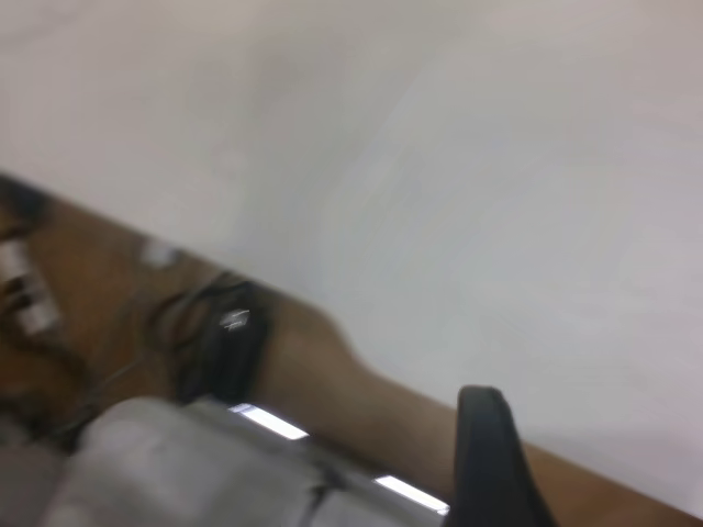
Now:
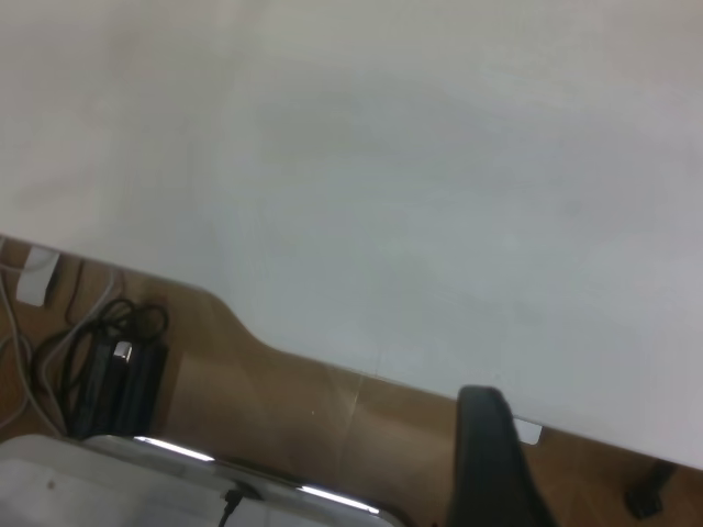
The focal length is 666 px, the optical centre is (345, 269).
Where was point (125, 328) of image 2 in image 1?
[238, 297]
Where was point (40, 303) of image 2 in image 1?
[162, 265]
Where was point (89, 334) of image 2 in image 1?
[205, 299]
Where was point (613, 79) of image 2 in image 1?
out of view
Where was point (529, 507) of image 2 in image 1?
on the gripper
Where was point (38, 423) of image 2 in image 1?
[151, 375]
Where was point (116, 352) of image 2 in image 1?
[226, 321]
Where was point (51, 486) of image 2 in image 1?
[157, 451]
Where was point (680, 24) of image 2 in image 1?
out of view
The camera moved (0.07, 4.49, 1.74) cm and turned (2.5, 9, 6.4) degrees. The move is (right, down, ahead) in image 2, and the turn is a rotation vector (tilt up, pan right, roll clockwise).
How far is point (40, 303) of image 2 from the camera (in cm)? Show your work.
Match in image 1: (162, 265)
Lens distortion: small
Corrected for the turn = (162, 265) rotated by (-2.5, -9, -6.4) degrees = (46, 322)
Disparity in y = 322 − 303 = 19 px
Pixels from centre = 322 − 269 = 53 px
Depth = (focal length × move down − pixels from centre × move ahead) / disparity = (666 × 4.49 − 53 × 1.74) / 19 = (2990.34 − 92.22) / 19 = 2898.12 / 19 = 152.5 cm
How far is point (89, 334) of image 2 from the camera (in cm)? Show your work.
Match in image 1: (205, 299)
Lens distortion: small
Corrected for the turn = (205, 299) rotated by (-2.5, -9, -6.4) degrees = (97, 353)
Disparity in y = 353 − 334 = 19 px
Pixels from centre = 353 − 269 = 84 px
Depth = (focal length × move down − pixels from centre × move ahead) / disparity = (666 × 4.49 − 84 × 1.74) / 19 = (2990.34 − 146.16) / 19 = 2844.18 / 19 = 149.7 cm
